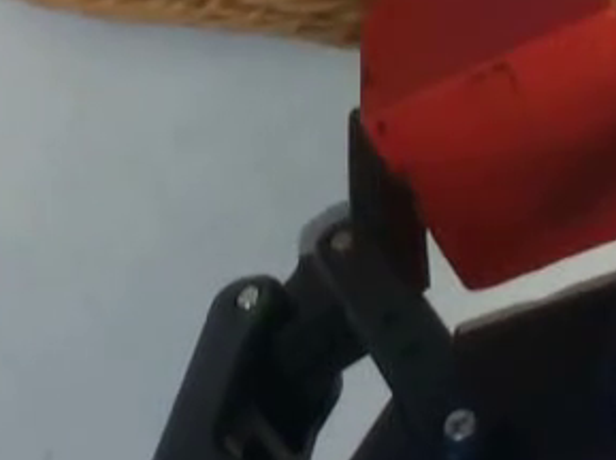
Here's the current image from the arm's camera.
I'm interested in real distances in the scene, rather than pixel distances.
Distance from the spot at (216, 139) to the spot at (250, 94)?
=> 2.0 centimetres
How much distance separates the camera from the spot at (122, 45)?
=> 39.9 centimetres
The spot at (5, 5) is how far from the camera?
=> 39.2 centimetres
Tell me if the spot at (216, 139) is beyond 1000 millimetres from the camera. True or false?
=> false
